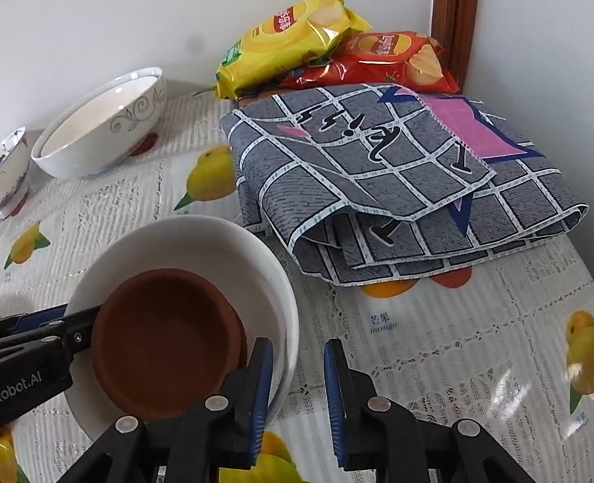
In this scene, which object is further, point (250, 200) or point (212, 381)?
point (250, 200)

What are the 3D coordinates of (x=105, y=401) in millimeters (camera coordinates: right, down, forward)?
(-92, 73, 104)

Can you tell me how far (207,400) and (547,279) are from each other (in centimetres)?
23.6

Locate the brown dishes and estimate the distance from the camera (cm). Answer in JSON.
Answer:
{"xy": [164, 340], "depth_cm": 11.9}

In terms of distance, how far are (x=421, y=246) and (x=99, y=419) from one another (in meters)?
0.197

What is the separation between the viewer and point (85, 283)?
125 mm

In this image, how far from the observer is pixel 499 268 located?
17.4cm

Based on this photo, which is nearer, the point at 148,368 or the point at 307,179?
the point at 148,368

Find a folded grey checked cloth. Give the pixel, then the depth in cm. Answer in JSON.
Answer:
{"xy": [399, 176], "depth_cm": 19.2}

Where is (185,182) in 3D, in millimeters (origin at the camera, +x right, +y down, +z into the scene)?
(-100, -55, 251)

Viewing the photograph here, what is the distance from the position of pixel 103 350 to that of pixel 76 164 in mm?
246

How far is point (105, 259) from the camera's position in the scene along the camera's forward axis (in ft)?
0.437

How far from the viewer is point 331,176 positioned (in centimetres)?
15.3

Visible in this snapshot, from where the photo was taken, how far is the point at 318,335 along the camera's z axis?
0.162m

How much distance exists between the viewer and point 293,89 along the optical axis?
1.071 feet

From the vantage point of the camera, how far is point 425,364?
145 mm

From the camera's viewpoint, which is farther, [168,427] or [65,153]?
[65,153]

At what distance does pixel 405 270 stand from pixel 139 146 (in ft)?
1.052

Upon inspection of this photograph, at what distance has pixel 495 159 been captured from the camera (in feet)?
0.639
